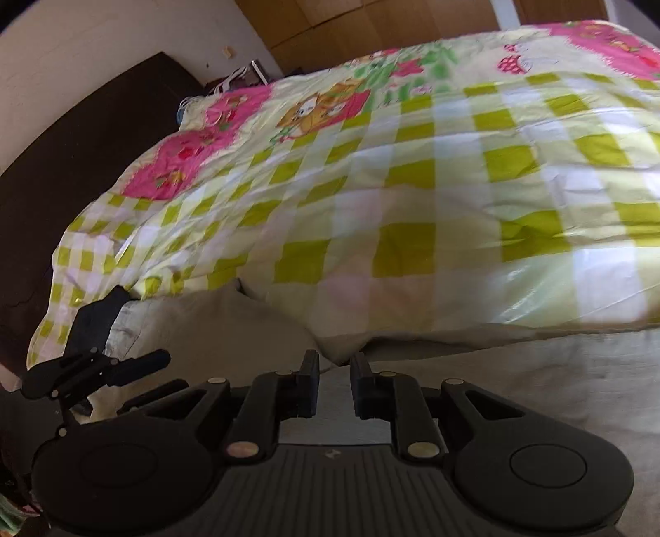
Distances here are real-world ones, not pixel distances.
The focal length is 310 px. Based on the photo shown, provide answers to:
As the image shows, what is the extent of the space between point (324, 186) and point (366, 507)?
381 mm

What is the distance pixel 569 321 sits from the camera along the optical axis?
157 millimetres

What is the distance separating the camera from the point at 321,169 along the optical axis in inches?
16.92

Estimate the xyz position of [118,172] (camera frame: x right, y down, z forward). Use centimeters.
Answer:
(-86.4, -46.1, 96.1)

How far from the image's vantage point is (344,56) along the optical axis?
5.893 ft

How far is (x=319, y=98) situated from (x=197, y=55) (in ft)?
4.423

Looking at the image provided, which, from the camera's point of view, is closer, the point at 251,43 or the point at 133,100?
the point at 133,100

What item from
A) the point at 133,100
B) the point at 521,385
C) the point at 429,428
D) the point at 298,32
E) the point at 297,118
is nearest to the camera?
the point at 429,428

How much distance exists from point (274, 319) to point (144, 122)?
1345 mm

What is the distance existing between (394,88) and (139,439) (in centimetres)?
66.3

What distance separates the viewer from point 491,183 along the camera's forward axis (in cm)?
25.9

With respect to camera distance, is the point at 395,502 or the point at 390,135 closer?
the point at 395,502

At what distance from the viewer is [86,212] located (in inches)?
28.12

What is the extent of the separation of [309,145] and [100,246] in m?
0.637

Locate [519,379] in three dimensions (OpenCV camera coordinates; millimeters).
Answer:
(112, 56, 156)

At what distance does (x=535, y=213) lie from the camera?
213 mm

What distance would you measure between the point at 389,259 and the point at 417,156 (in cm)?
16.2

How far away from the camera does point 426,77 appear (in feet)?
1.681

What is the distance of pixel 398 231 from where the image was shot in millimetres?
276

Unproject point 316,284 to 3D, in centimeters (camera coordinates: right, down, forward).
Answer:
(-1.5, -0.2, 28.3)

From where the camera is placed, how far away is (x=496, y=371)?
16.7 cm

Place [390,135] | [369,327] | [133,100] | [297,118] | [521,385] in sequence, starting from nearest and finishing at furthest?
[521,385] → [369,327] → [390,135] → [297,118] → [133,100]

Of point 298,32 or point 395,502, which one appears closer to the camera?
point 395,502
